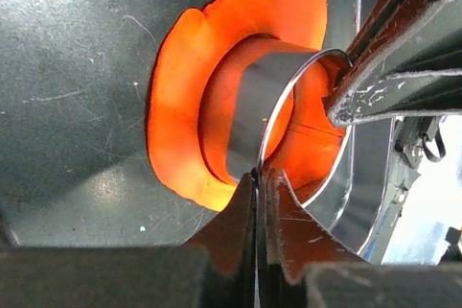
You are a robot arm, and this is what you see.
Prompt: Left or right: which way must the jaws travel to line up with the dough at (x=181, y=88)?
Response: left

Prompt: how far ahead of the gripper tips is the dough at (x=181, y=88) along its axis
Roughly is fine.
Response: about 2 cm

